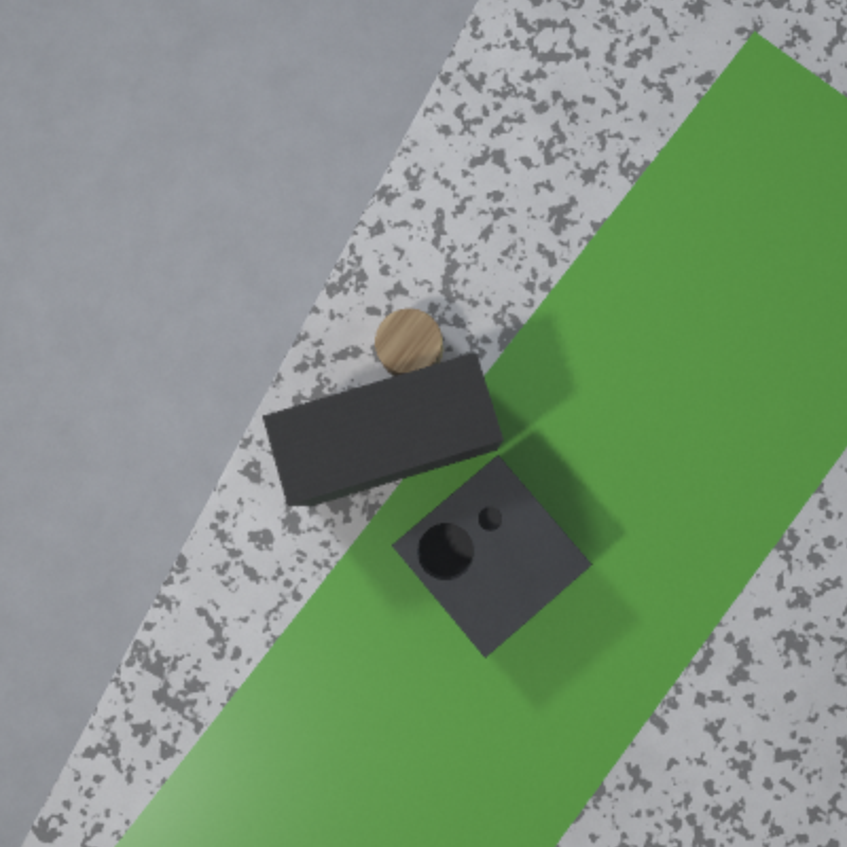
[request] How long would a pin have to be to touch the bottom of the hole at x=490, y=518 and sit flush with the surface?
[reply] 1.0 centimetres
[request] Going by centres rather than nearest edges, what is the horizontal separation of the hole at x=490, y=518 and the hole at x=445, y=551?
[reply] 3.1 centimetres
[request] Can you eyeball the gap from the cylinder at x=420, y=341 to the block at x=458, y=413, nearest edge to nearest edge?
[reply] 0.6 centimetres
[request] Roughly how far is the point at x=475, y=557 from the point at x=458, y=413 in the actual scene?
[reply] 8.8 centimetres
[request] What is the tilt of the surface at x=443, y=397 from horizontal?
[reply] 0 deg
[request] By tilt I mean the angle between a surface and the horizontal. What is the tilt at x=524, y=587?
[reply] 0 deg
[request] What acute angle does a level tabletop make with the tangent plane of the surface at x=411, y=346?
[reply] 0 deg
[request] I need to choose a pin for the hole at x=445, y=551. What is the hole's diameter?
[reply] 3.2 centimetres
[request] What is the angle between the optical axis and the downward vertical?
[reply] 6 deg
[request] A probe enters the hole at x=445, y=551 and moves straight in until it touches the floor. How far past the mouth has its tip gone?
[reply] 3.3 centimetres
